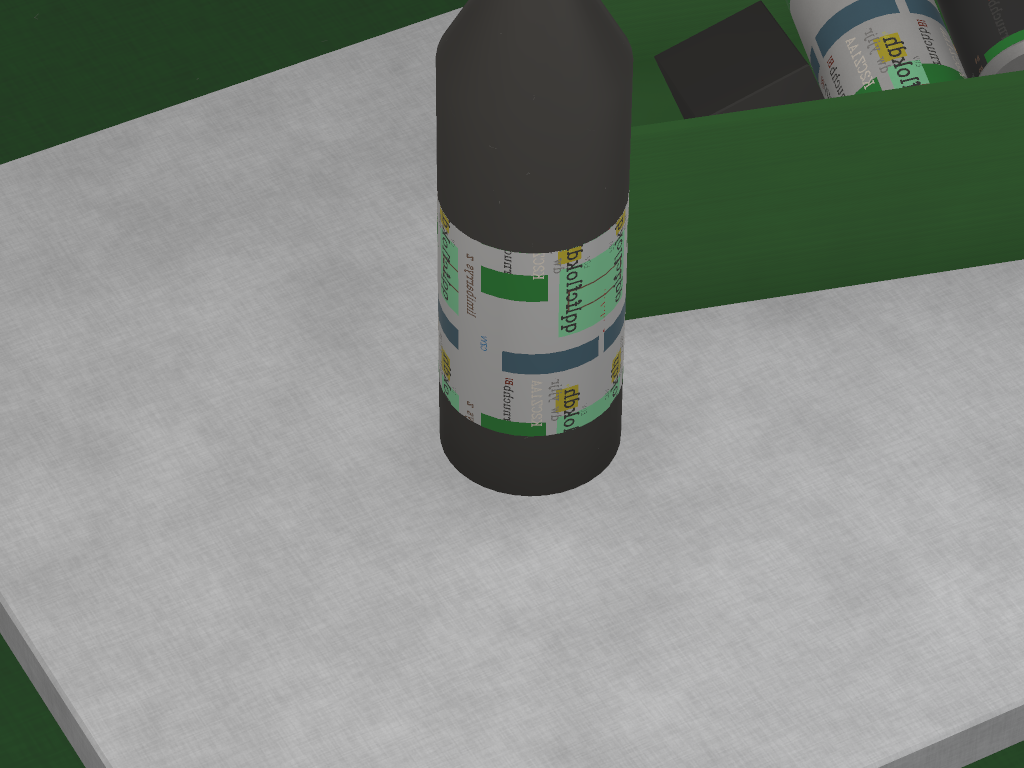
When you look at this picture and think about how far things are from the camera, which would you say is nearer, the surface at [517, 403] or the surface at [178, 31]? The surface at [517, 403].
Please estimate how far the surface at [439, 261] lies from the surface at [681, 416]. Give it in feet. About 0.6 feet.
Of the surface at [681, 416] and the surface at [461, 0], which one is farther from the camera? The surface at [461, 0].
What is the depth value of the surface at [710, 401]? Give it in feet. About 6.5 feet.
What's the distance to the surface at [439, 261] from the camera position? Give it in feet. About 6.2 feet.
At what distance from the camera does the surface at [658, 199] appear? Give it in feet. About 6.5 feet.
Distance, the surface at [517, 403] to the surface at [658, 199]? Give it in feet. About 0.5 feet.
